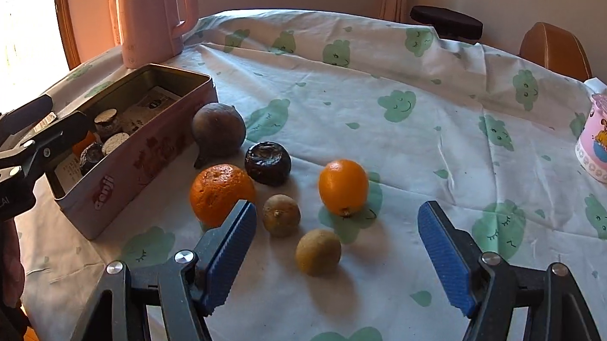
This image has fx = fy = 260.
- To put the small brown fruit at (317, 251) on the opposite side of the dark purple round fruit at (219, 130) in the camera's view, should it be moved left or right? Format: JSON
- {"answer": "left"}
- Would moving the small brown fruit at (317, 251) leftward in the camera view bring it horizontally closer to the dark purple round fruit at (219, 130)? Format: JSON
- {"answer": "yes"}
